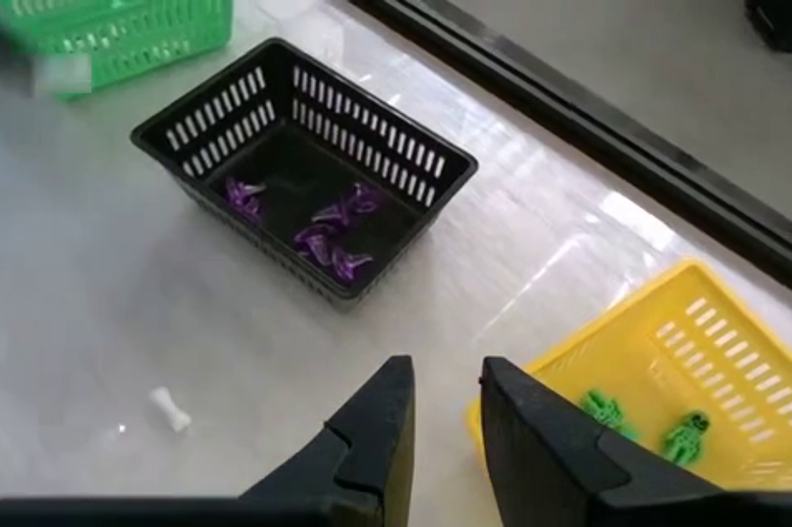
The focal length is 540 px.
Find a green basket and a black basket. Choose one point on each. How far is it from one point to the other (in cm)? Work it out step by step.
Green basket: at (135, 34), depth: about 34.6 cm
Black basket: at (280, 127), depth: about 35.7 cm
Offset across the image: about 10.8 cm
Depth offset = 35.7 - 34.6 = 1.1 cm
Straight-line distance = sqrt(offset across the image^2 + depth offset^2) = sqrt(10.8^2 + 1.1^2) = 10.9 cm
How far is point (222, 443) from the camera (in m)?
0.264
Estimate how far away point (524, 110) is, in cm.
39.4
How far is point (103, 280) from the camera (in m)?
0.300
